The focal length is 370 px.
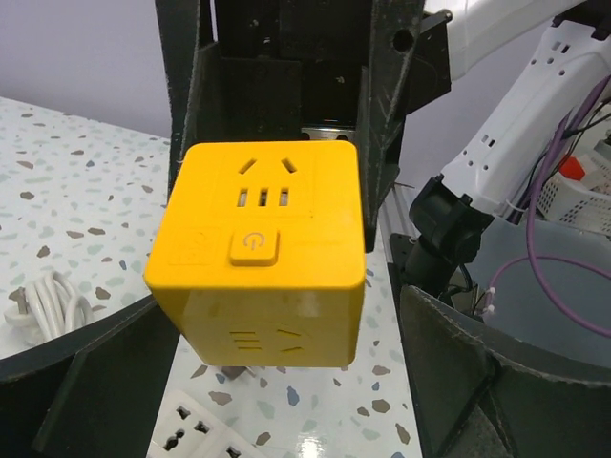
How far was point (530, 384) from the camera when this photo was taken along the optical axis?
0.207 feet

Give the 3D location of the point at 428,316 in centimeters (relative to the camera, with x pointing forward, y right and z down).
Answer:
(11.5, 3.6, 2.6)

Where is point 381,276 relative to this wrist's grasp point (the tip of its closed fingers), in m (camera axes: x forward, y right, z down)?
(0.377, 0.106, 0.038)

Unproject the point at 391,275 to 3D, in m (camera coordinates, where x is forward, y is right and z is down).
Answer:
(0.530, 0.114, 0.061)

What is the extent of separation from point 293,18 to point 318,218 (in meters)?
0.10

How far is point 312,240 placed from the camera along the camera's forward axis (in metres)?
0.10

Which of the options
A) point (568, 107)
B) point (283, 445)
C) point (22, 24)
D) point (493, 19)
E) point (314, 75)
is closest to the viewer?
point (314, 75)

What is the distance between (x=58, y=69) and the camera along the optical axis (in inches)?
26.14

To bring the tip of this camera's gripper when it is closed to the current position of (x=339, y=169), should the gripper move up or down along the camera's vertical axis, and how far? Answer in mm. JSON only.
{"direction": "up", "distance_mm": 44}

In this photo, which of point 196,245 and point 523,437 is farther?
point 196,245

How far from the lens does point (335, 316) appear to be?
103 millimetres

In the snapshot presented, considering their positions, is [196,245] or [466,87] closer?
[196,245]

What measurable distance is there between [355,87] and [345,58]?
16 millimetres

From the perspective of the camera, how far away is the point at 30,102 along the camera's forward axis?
2.302 ft

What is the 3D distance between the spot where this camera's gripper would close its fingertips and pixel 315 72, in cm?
10.5

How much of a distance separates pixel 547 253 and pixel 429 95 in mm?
557

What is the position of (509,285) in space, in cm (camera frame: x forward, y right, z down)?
(57.2, 30.6, 8.3)

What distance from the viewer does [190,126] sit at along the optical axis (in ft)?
0.45

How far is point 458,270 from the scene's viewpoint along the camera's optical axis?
1.779 ft

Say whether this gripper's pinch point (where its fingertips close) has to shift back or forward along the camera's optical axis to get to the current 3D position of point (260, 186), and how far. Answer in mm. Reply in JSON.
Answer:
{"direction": "back", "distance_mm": 33}

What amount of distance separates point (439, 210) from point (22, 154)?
0.59 m

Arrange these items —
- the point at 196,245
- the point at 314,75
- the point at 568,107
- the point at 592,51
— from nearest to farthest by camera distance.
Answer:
the point at 196,245, the point at 314,75, the point at 592,51, the point at 568,107

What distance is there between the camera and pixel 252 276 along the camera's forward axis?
0.10m

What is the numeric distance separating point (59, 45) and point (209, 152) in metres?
0.72

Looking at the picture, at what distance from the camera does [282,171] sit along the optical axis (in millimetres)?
119

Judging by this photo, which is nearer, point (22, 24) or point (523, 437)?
point (523, 437)

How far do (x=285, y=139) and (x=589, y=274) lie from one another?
2.334 ft
